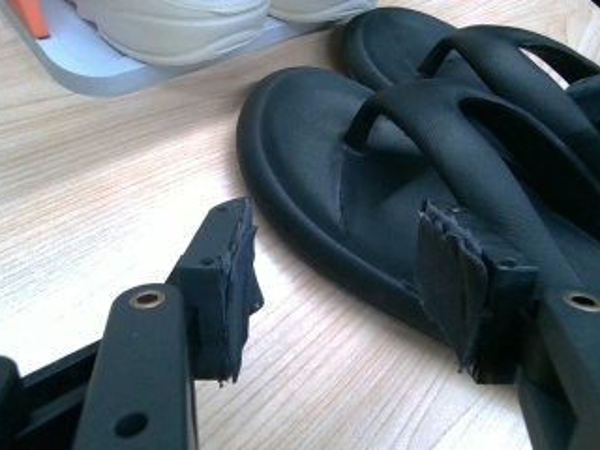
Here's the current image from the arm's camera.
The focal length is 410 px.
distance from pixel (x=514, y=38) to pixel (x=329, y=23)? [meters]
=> about 0.116 m
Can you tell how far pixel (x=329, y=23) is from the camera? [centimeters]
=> about 27.6 cm
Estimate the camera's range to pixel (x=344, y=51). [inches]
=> about 9.8 in
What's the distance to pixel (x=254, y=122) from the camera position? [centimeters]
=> about 19.0 cm
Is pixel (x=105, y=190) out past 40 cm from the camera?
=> no
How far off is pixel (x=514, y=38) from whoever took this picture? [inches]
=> about 9.2 in
